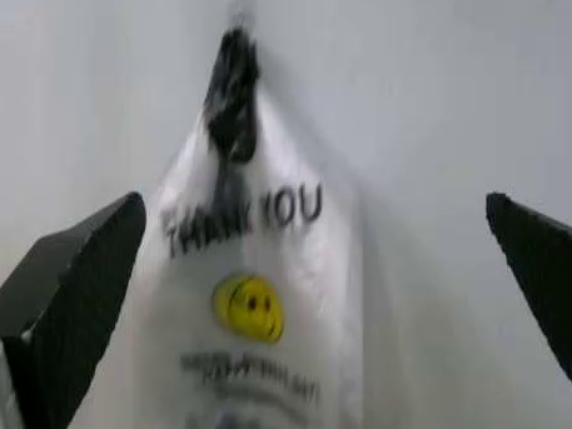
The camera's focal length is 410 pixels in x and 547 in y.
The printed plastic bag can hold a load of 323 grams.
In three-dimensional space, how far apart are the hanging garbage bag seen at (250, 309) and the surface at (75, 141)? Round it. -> 39 cm
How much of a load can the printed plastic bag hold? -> The printed plastic bag can hold a load of 323 grams.
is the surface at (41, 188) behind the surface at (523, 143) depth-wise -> yes
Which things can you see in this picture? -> A white plastic bag with printing on it, something black at its top, a plain pale surface behind it, and two dark gripper fingers.
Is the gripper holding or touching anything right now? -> It doesn't appear to be holding anything, as its fingers are wide open.
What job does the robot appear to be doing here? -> Possibly handling a plastic bag
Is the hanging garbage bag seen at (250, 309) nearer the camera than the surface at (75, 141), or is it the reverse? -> the hanging garbage bag seen at (250, 309)
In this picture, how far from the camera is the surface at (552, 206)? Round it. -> 38 cm
